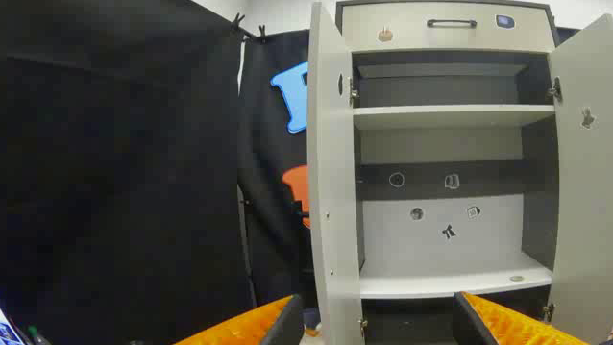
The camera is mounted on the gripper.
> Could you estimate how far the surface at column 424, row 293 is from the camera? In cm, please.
Somewhere near 59.8 centimeters.
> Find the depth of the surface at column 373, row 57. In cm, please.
The camera is 65.6 centimeters from the surface at column 373, row 57.
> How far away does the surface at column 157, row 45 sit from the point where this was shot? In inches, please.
The camera is 33.3 inches from the surface at column 157, row 45.
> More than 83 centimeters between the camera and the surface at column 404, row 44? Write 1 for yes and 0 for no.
0
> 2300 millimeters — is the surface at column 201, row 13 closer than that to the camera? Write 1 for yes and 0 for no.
1
